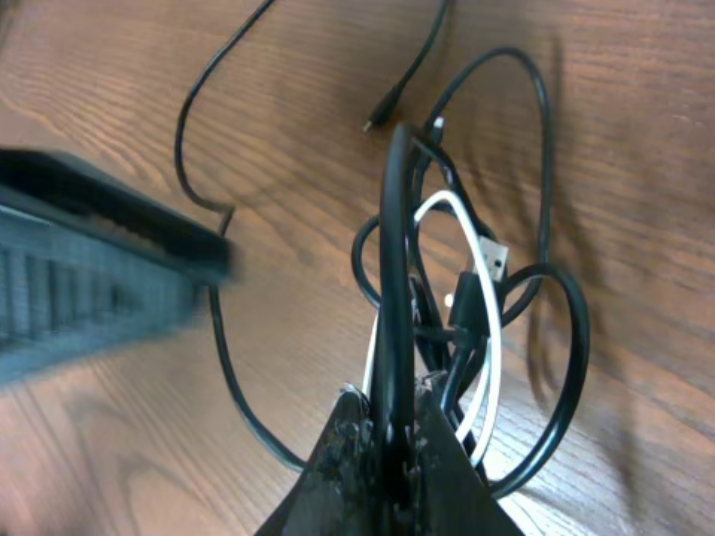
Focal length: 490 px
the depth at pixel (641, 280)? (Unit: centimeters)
About 21 cm
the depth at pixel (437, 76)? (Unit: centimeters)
About 29 cm
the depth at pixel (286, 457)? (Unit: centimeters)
About 30 cm
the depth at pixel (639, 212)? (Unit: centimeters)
About 21 cm
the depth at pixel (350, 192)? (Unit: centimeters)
About 31 cm
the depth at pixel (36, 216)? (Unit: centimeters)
About 12 cm
